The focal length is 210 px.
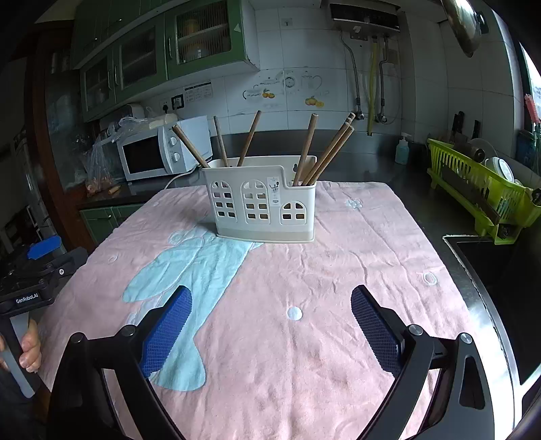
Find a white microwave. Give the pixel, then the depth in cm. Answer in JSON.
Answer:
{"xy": [162, 149], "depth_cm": 79.0}

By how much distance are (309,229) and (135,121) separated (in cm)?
102.4

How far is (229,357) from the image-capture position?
20.7cm

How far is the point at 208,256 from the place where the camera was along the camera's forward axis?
36.2 centimetres

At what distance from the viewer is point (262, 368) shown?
19.4 centimetres

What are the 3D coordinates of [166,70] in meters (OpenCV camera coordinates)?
(-0.458, -0.708, 0.635)

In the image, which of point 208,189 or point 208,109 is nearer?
point 208,189

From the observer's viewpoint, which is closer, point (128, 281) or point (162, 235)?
point (128, 281)

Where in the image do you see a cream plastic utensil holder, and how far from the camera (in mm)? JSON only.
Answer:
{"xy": [263, 199], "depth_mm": 340}

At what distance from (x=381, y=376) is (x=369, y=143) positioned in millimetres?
1122

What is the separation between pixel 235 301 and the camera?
27.8 cm

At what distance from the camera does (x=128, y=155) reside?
852 millimetres

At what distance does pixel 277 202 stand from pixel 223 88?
3.236 ft

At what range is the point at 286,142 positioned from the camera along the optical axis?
1.059m

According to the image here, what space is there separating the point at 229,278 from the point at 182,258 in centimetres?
11.0

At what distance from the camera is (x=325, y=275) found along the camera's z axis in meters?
0.304

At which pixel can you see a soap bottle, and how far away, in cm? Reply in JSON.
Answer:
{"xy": [402, 149], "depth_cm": 81.1}

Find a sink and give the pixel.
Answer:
(487, 257)

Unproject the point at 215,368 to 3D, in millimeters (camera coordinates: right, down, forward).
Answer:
(-61, 157, 195)

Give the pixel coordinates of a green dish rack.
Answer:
(480, 189)

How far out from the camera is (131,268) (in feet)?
1.124
